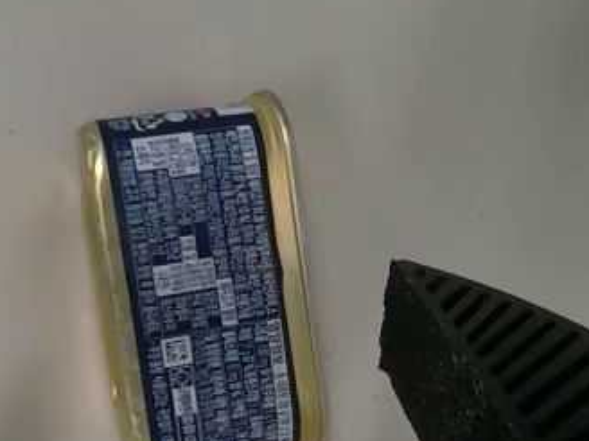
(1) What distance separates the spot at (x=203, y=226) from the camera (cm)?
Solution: About 18.1 cm
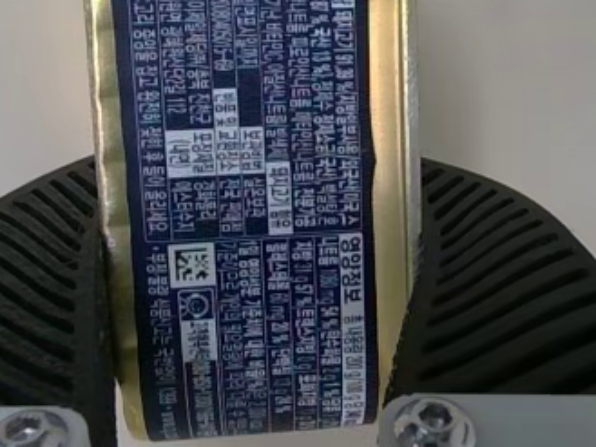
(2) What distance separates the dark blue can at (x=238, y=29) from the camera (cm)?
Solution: About 9.7 cm
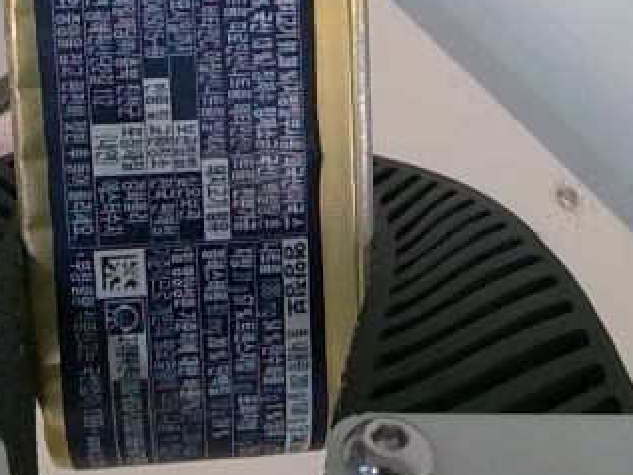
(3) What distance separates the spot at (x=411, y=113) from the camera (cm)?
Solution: About 45.7 cm
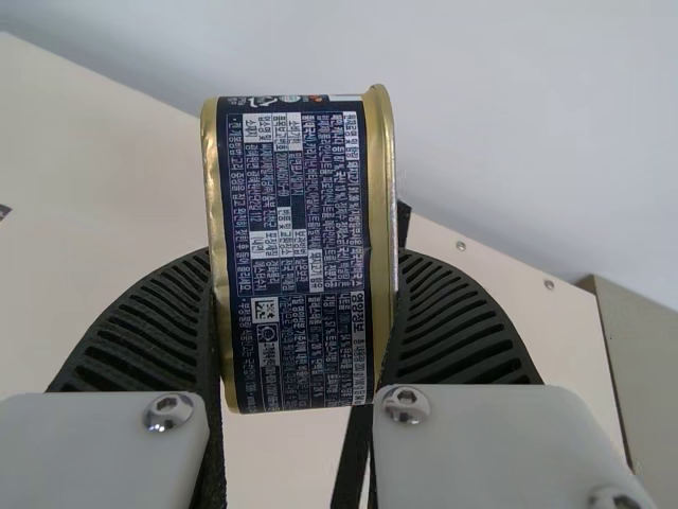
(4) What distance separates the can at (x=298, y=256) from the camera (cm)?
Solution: About 10.0 cm
